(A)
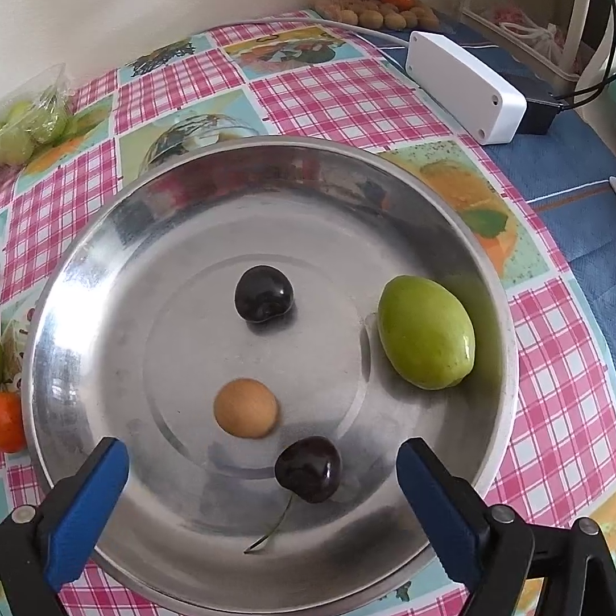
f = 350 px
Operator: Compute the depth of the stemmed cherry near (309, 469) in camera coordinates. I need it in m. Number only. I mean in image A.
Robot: 0.131
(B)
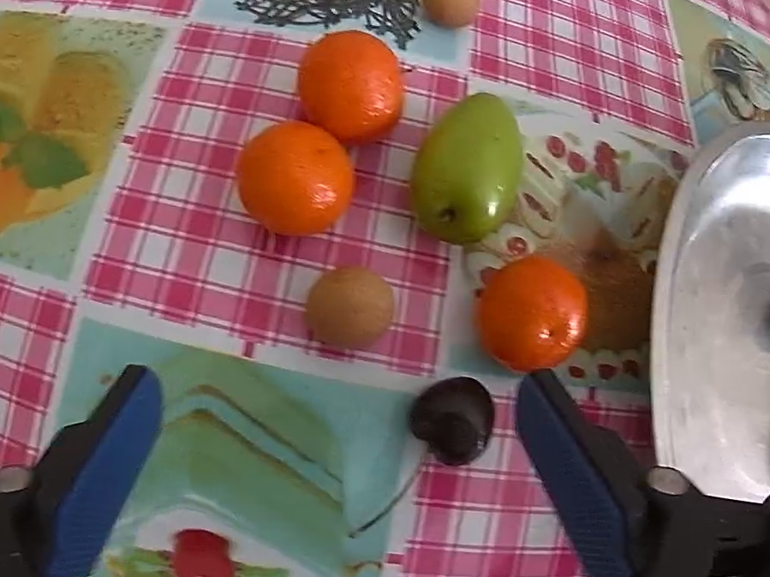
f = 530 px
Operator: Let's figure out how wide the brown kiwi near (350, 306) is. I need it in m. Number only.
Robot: 0.028
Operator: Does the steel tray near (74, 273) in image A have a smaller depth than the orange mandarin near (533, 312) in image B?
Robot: No.
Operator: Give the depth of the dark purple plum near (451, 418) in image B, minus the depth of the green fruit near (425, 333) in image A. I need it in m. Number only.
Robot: 0.023
